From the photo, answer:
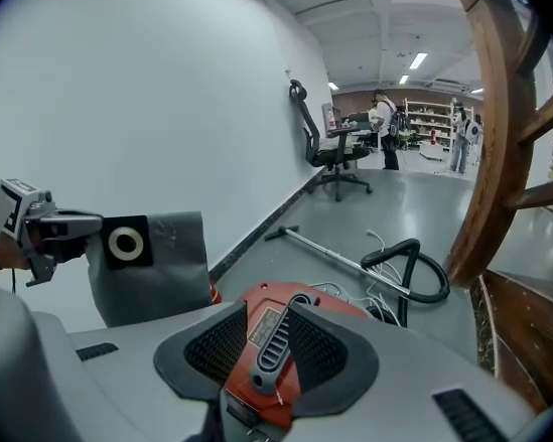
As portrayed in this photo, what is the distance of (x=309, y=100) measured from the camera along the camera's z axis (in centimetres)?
161.9

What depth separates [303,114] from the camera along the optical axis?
119.1cm

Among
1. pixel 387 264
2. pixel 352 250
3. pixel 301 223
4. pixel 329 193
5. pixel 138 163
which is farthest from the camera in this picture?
pixel 329 193

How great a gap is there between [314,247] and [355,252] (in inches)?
9.68

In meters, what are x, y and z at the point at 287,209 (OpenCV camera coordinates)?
(0.104, -0.103, 1.409)

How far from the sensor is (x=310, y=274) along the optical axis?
0.75 m

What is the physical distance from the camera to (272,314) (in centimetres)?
20.1

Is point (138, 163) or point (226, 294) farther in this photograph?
point (226, 294)

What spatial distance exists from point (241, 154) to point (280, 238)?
0.61 meters

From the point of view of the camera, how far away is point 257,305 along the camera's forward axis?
21.8 centimetres

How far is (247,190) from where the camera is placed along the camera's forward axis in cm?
96.6

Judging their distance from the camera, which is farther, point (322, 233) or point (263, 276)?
point (322, 233)

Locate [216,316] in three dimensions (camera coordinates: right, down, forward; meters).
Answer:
(-0.035, 0.056, 0.075)

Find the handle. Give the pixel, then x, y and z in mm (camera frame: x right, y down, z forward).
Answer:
[273, 346], at (-2, 136, 135)

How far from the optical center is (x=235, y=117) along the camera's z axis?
0.79m

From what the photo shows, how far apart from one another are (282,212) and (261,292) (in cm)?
112.1

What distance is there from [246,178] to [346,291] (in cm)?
84.6

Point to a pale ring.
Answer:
(126, 243)

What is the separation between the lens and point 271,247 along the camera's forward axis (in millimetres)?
997
